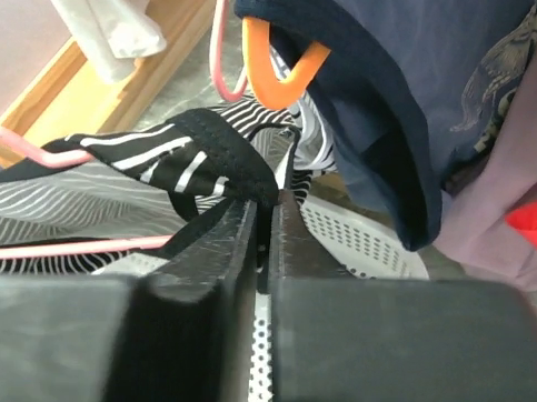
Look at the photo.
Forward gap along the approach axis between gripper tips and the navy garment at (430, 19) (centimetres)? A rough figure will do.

Roughly 13 centimetres.

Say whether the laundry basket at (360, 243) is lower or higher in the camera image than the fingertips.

Lower.

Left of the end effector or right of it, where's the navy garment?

Right.

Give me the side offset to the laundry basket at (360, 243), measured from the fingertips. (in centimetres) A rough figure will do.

Right 9 centimetres.

